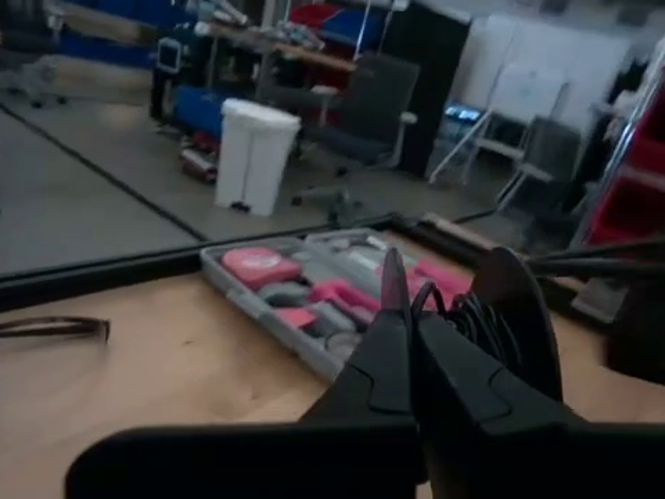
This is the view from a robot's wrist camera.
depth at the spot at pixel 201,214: 262.0cm
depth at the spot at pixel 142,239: 215.5cm
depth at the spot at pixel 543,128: 320.7cm
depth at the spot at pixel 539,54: 398.7cm
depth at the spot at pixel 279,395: 30.5cm
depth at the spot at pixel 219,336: 35.0cm
